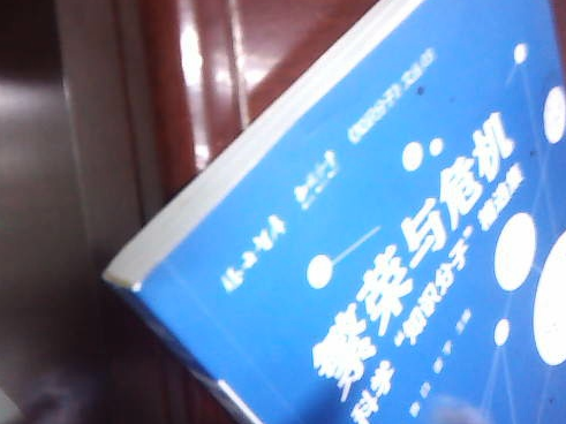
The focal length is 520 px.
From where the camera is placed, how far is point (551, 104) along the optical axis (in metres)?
0.19

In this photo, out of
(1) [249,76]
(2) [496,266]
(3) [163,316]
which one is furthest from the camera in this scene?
(2) [496,266]

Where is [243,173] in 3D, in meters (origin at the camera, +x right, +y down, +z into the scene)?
(-0.008, -0.008, 0.107)

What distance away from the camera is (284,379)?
0.383 feet

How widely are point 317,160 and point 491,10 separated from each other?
0.275 feet

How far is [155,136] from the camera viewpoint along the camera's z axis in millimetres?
123

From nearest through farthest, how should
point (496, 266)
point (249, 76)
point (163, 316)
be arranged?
point (163, 316), point (249, 76), point (496, 266)

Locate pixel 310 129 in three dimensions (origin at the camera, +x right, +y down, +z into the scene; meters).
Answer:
(0.006, -0.018, 0.116)

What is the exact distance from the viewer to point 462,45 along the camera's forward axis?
0.490ft

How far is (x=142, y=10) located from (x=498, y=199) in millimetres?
123

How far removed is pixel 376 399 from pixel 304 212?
5.8 cm

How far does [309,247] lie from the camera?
4.66 inches

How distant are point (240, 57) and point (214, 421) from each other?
0.09 metres

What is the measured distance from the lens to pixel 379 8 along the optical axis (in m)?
0.15

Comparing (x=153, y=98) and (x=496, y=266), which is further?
(x=496, y=266)

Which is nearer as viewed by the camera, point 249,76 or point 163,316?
point 163,316

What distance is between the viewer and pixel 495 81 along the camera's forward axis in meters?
0.16

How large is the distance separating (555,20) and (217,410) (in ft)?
0.77

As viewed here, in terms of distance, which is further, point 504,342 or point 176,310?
point 504,342

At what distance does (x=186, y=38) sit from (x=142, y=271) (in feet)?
0.18

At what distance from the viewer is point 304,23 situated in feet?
0.46

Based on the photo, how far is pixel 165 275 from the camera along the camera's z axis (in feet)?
0.32

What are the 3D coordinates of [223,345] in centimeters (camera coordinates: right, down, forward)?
(-1.2, 2.7, 10.6)
